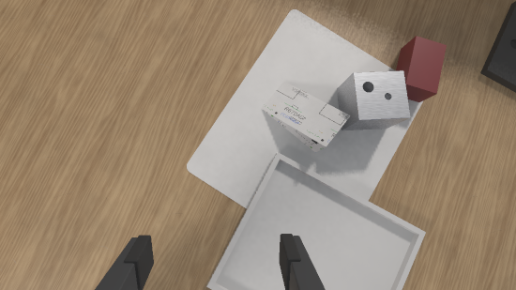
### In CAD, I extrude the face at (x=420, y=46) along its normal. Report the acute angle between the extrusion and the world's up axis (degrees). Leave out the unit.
0

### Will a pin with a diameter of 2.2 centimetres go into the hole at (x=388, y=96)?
no

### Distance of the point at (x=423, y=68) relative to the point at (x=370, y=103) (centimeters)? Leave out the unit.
11.6

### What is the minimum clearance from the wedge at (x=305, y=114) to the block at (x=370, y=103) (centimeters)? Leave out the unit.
0.4

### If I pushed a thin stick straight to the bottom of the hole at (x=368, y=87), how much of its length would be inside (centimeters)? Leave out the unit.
1.7

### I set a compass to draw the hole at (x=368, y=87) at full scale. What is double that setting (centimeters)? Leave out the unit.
1.6

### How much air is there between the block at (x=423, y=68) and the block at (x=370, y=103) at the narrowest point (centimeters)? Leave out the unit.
1.4

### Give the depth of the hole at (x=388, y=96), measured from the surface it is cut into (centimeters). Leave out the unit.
0.6

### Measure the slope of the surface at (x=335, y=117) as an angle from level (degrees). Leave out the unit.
23

